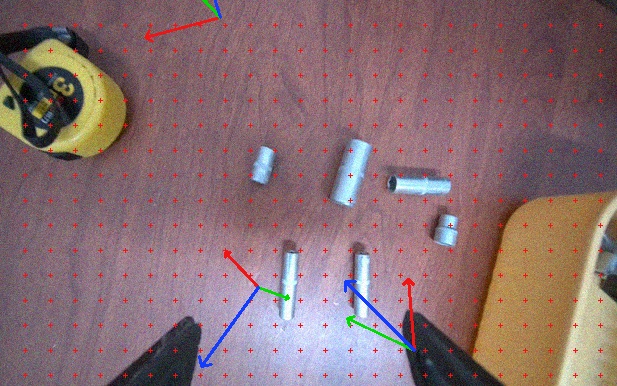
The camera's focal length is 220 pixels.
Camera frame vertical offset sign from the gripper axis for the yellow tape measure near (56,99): up
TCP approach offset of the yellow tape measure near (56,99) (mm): 69
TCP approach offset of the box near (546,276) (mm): 49
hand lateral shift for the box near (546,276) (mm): 171 right
